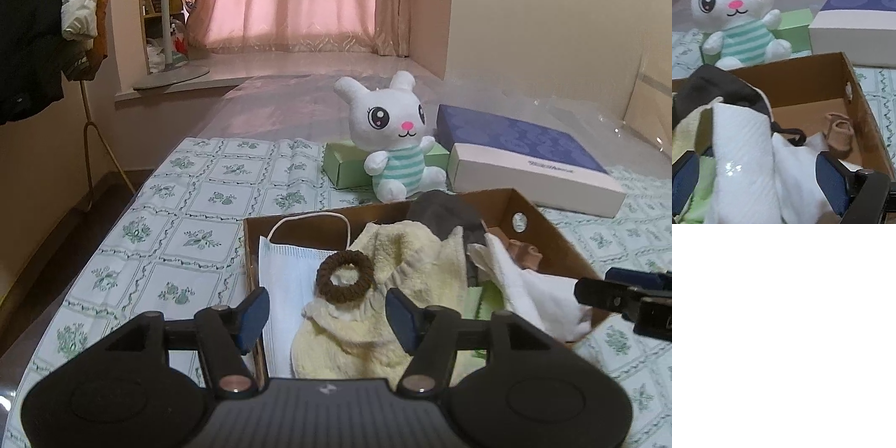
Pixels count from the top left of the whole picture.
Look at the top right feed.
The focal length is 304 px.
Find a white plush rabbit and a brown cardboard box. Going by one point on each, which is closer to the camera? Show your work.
White plush rabbit: at (740, 19), depth ≈ 41.1 cm
Brown cardboard box: at (867, 112), depth ≈ 23.8 cm
Comparison: 23.8 < 41.1
Answer: brown cardboard box
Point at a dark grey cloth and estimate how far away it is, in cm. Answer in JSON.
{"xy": [717, 88], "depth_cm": 29.0}
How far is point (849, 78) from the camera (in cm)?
30.0
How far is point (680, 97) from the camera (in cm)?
29.4
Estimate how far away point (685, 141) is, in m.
0.27
